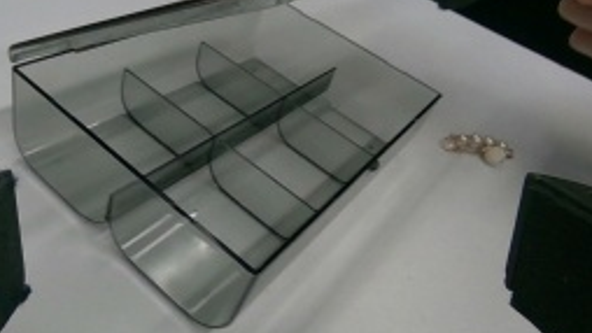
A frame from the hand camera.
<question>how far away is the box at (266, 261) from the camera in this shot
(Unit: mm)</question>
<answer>155 mm</answer>
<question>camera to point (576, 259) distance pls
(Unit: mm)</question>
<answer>73 mm</answer>
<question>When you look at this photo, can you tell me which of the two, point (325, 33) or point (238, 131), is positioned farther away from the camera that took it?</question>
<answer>Point (325, 33)</answer>
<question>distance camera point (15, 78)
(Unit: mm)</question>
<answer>176 mm</answer>
